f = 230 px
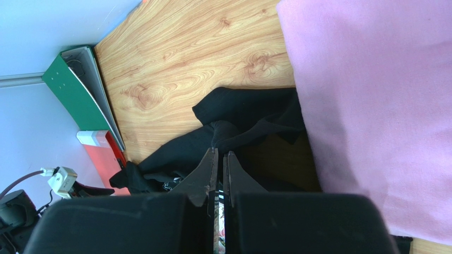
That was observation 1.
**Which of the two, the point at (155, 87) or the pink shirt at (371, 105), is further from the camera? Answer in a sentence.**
In terms of distance to the camera, between the point at (155, 87) and the pink shirt at (371, 105) the larger belongs to the point at (155, 87).

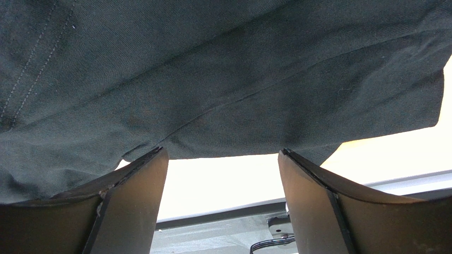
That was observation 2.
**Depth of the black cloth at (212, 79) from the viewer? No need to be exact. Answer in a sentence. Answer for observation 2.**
From the look of it, the black cloth at (212, 79) is 132 mm from the camera.

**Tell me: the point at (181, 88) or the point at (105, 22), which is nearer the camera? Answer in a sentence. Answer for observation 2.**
Between the point at (105, 22) and the point at (181, 88), the nearer to the camera turns out to be the point at (105, 22).

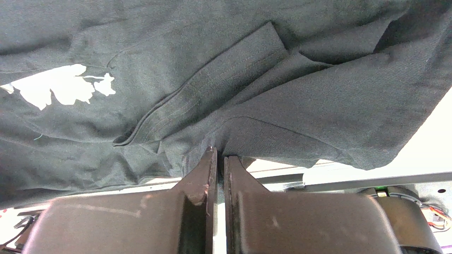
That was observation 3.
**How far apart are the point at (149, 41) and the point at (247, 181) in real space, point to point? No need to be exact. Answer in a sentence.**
The 3D distance between the point at (149, 41) and the point at (247, 181) comes to 146 mm.

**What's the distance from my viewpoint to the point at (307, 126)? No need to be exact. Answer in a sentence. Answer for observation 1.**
The point at (307, 126) lies at roughly 208 mm from the camera.

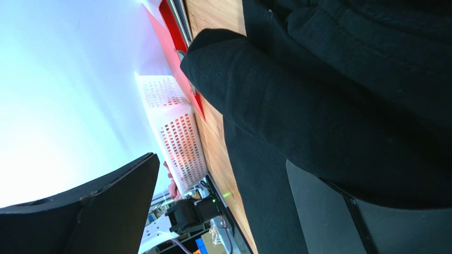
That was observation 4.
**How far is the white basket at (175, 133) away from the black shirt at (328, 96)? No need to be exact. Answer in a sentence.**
The vector from the white basket at (175, 133) to the black shirt at (328, 96) has a length of 484 mm.

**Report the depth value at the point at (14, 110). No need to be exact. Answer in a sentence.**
The point at (14, 110) appears at a camera distance of 591 mm.

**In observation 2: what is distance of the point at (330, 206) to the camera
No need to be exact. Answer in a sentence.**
Looking through the camera, the point at (330, 206) is about 76 mm away.

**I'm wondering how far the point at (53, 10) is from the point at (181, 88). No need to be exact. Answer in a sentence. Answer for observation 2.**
Between the point at (181, 88) and the point at (53, 10), the distance is 70 mm.

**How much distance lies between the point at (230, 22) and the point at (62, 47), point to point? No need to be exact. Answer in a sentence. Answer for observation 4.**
distance from the point at (230, 22) to the point at (62, 47) is roughly 550 mm

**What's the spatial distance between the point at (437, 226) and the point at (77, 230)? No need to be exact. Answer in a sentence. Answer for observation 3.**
The distance of the point at (437, 226) from the point at (77, 230) is about 364 mm.

